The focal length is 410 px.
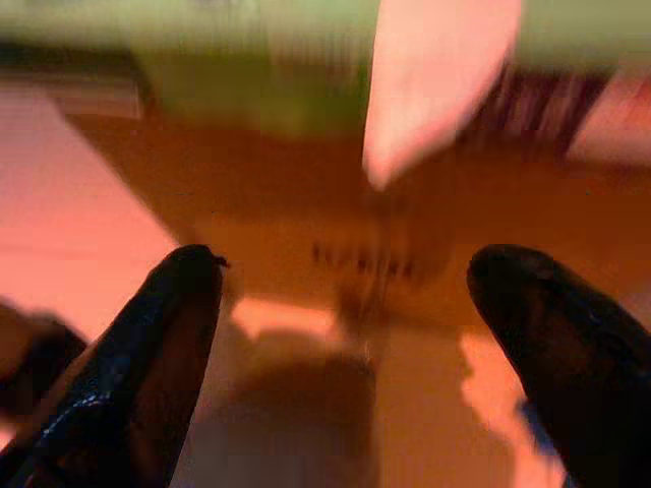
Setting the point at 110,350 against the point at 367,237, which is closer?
the point at 110,350

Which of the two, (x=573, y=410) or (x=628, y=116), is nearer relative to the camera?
(x=573, y=410)

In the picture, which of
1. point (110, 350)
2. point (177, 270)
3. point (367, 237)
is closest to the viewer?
point (110, 350)

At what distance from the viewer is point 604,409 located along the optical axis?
0.213 feet

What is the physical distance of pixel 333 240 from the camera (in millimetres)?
354

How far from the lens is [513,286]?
8.4 centimetres

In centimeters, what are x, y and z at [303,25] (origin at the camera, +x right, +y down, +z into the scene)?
(-1.0, -8.0, 14.8)

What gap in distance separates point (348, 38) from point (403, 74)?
0.088 feet

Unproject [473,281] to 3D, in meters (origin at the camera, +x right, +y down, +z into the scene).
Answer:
(0.037, 0.010, 0.105)

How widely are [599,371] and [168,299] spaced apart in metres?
0.07

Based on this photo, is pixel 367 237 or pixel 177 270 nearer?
pixel 177 270

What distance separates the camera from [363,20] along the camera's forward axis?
0.15 metres

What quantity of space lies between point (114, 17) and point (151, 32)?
0.049ft

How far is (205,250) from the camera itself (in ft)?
0.32

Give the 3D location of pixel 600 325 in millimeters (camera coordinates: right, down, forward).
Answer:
(42, 13, 64)

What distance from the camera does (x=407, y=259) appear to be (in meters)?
0.36

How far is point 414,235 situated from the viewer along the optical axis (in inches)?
12.19

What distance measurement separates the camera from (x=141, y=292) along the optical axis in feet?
0.24

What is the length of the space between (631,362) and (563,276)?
0.064 feet

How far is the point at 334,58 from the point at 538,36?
71mm

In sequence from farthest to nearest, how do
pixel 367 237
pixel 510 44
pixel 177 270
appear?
pixel 367 237 → pixel 510 44 → pixel 177 270

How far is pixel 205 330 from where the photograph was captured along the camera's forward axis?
0.291 ft
